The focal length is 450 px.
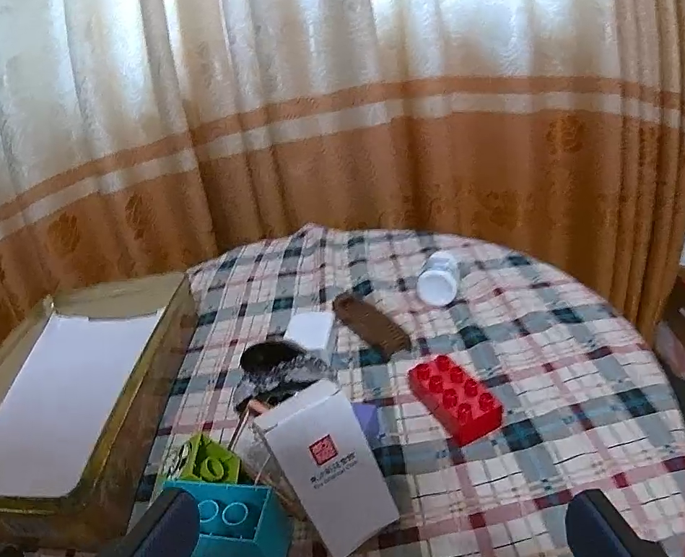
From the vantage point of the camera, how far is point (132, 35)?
608 mm

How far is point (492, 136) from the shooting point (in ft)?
2.368

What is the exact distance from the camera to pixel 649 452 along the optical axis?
0.616 ft

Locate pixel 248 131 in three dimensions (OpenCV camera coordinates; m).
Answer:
(-0.149, -0.237, 0.669)

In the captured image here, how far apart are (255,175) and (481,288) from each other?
44.5 centimetres

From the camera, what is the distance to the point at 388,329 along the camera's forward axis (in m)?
0.340

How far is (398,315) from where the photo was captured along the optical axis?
37.8 centimetres

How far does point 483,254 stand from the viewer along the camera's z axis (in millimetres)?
445

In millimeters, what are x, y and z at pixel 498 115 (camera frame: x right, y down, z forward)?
(258, -292, 701)

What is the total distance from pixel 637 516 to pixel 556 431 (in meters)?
0.075

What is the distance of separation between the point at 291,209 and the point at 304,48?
26.3 centimetres

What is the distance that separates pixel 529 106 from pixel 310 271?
501 millimetres

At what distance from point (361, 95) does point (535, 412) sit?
521mm

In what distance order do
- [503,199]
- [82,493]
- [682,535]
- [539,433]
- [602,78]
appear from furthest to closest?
[503,199]
[602,78]
[539,433]
[82,493]
[682,535]

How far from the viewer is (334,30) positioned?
0.593 metres

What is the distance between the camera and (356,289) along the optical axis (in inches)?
17.18

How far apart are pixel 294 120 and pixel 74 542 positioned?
2.004ft

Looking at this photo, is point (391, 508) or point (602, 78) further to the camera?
point (602, 78)

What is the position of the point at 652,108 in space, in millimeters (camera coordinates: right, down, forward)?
(534, -338, 615)

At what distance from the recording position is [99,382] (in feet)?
1.132

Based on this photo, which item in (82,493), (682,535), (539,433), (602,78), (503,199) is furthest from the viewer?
(503,199)

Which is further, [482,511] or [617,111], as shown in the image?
[617,111]

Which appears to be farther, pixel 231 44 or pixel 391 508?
pixel 231 44
